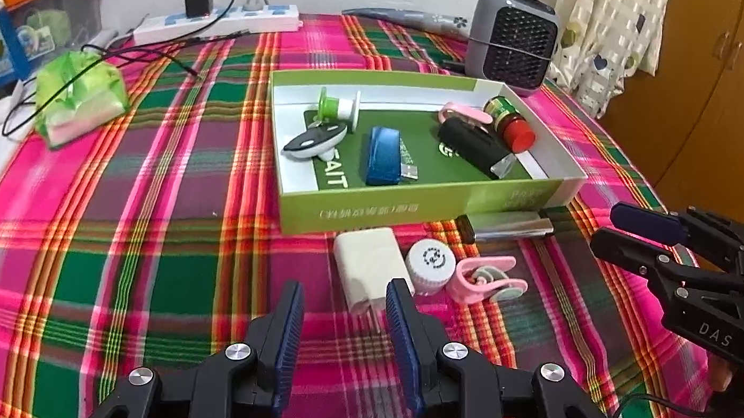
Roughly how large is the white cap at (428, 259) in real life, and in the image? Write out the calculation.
True size ≈ 2.9 cm
Endpoints: (421, 239), (441, 290)
Apparent size = √((441 − 421)² + (290 − 239)²) = 55 px
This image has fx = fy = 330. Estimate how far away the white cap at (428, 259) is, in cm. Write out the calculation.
Distance from the camera = focal length × true size / apparent size = 330 × 2.9 / 55 = 17.4 cm
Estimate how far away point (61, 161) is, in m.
0.21
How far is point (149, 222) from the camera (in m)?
0.18
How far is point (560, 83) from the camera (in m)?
0.57
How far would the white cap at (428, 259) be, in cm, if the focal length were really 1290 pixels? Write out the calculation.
Distance from the camera = focal length × true size / apparent size = 1290 × 2.9 / 55 = 68.0 cm
